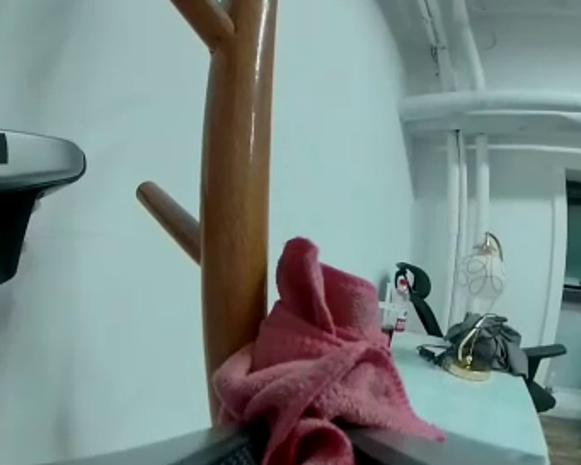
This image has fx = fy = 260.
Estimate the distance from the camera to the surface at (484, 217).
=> It's 1439mm away.
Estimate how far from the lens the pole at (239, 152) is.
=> It's about 116mm away.
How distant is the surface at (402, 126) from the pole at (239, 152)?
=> Straight line: 1808mm.
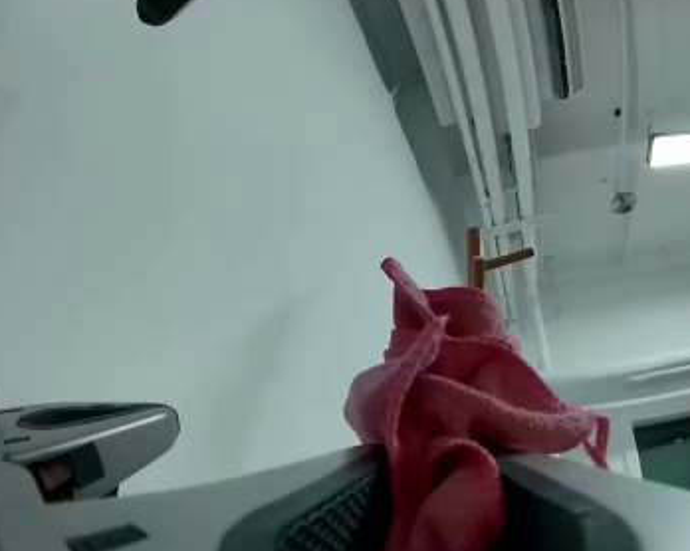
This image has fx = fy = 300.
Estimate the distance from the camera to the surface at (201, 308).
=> It's 361mm away.
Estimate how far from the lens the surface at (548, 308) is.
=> It's about 1977mm away.
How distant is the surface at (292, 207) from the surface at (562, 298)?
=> Straight line: 2313mm.
